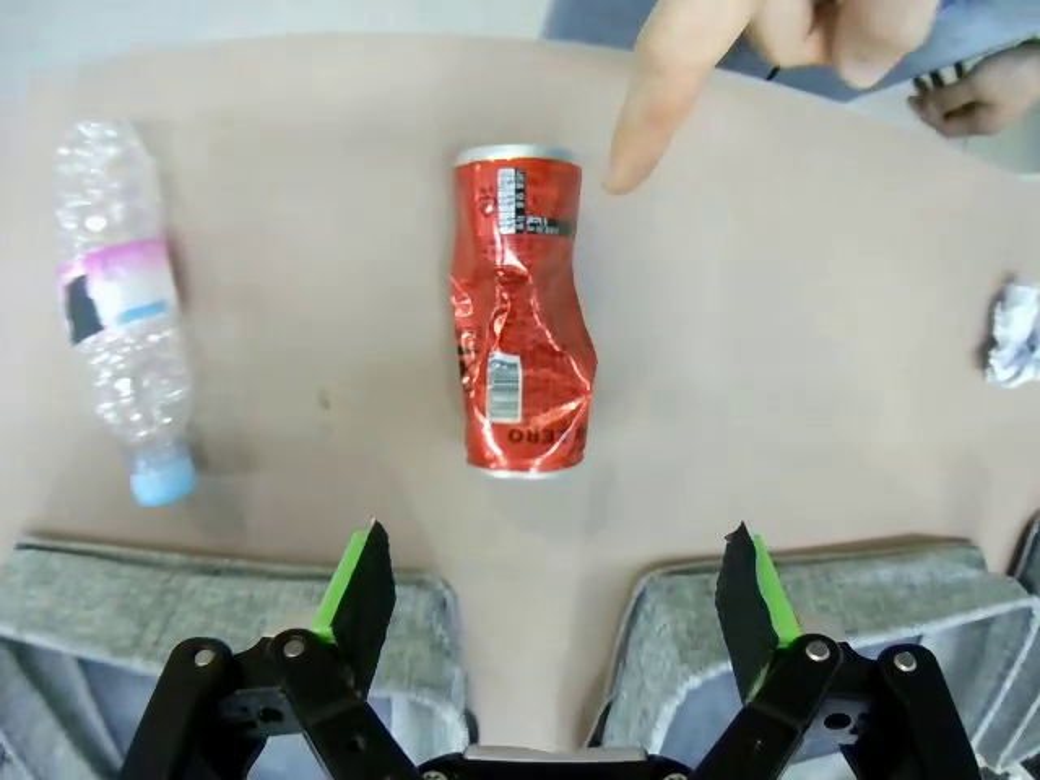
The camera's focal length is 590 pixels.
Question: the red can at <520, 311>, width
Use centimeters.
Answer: 5.2 cm.

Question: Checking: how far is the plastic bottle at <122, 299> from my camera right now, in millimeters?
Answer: 193 mm.

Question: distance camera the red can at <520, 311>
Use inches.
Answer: 8.5 in.

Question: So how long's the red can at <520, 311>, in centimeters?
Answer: 12.7 cm.

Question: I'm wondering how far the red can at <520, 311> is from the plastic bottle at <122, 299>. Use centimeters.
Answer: 16.0 cm.

